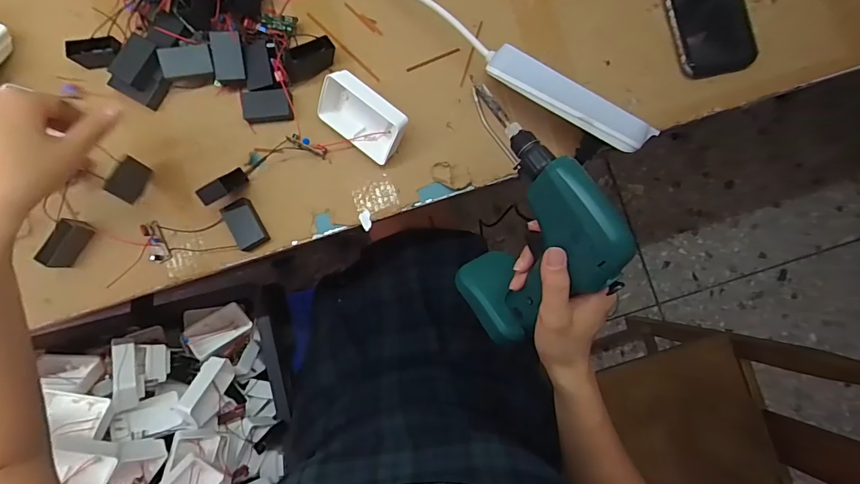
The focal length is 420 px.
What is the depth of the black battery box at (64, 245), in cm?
43.1
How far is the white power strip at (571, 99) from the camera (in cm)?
40.4
